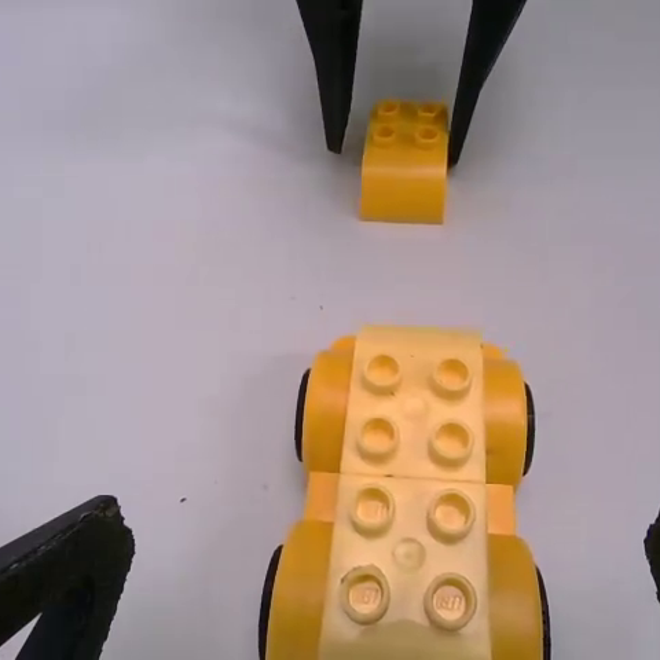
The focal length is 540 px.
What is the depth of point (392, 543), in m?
0.107
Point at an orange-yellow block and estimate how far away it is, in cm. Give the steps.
Pixel: (407, 136)
Opposite edges: (363, 160), (446, 163)
Size in pixels = sqrt((446 - 363)^2 + (163 - 160)^2) = 83 px
Real size: about 3.0 cm
Depth = focal length * real size / size in pixels = 540 * 3.0 / 83 = 19.5 cm
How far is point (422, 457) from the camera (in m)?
0.118
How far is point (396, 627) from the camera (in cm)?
9.9
